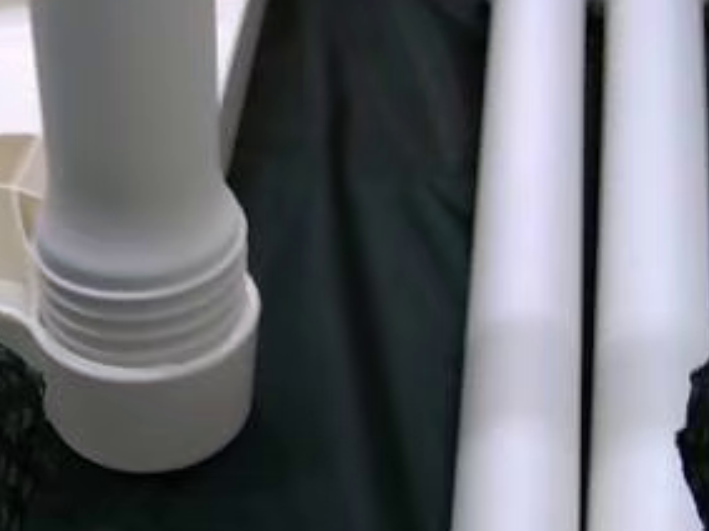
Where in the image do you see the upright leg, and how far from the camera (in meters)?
(121, 21), 0.200 meters

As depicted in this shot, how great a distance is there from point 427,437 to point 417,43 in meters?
0.22

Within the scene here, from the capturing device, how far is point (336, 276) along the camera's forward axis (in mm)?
321

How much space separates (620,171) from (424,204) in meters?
0.07

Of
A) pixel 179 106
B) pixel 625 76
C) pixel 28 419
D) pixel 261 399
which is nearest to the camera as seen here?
pixel 28 419

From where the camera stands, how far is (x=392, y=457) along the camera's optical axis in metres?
0.27

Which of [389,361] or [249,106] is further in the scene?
[249,106]

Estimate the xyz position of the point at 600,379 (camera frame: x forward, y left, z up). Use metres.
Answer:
(0.264, -0.064, -0.030)

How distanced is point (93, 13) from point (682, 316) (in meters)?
0.17

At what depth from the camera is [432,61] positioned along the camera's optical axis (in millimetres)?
427

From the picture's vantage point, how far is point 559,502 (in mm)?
227

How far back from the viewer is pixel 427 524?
0.25 metres

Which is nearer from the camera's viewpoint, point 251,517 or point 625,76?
point 251,517

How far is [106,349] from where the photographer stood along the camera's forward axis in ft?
0.78

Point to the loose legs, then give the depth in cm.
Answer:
(640, 374), 25.8 cm

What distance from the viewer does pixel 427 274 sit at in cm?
32.4

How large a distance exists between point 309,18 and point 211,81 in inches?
9.57

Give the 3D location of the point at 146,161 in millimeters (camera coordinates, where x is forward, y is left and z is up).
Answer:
(219, 45, 22)

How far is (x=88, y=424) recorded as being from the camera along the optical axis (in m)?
0.25
